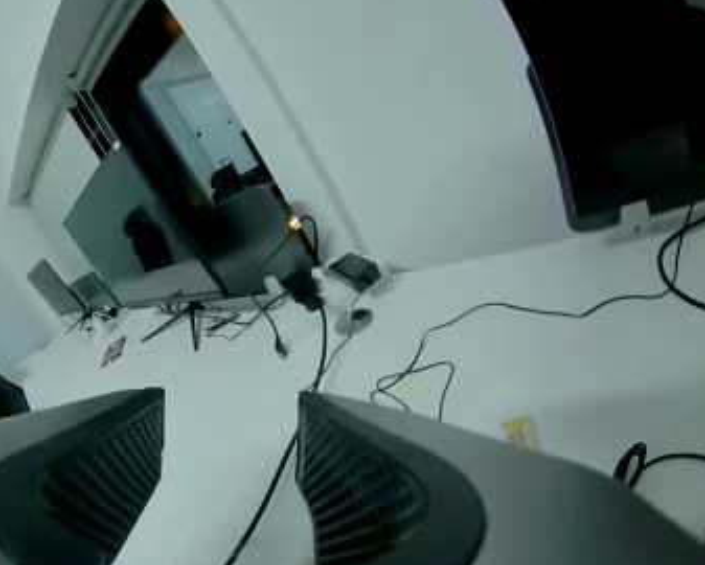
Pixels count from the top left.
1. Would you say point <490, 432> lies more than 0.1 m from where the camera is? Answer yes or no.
Yes.
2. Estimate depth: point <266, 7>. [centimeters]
43.1 cm.
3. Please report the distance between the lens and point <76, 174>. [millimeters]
1062 mm.
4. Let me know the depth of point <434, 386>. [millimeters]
378 mm.
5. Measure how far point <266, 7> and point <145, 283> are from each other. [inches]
27.9 in.
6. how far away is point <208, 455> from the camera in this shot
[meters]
0.388 m.
